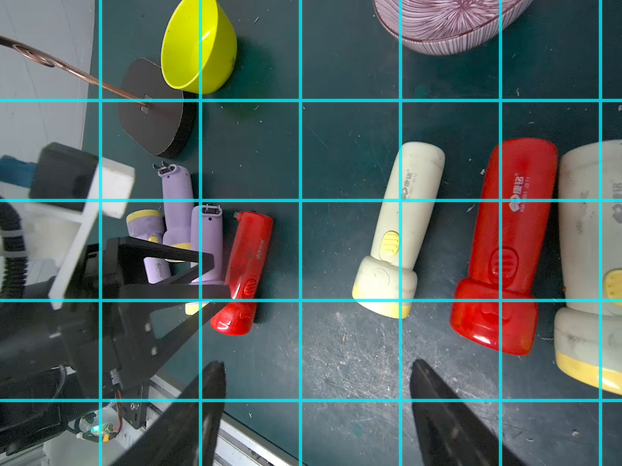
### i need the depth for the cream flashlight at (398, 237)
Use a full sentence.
The distance from the camera to the cream flashlight at (398, 237) is 189 millimetres.

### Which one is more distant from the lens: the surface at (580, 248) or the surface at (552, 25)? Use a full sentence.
In this photo, of the surface at (580, 248) and the surface at (552, 25), the more distant one is the surface at (552, 25).

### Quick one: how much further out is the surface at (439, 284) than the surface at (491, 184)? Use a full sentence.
Behind the surface at (491, 184), at a greater camera distance, sits the surface at (439, 284), by 40 millimetres.

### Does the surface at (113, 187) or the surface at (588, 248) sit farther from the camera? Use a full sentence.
Of the pair the surface at (113, 187) and the surface at (588, 248), the one farther out is the surface at (113, 187).

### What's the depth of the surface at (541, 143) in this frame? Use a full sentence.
The camera is separated from the surface at (541, 143) by 155 millimetres.

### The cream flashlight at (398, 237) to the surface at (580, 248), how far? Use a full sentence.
The real-world distance between the cream flashlight at (398, 237) and the surface at (580, 248) is approximately 98 millimetres.

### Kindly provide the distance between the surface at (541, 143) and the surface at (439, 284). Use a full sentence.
The distance of the surface at (541, 143) from the surface at (439, 284) is about 110 millimetres.

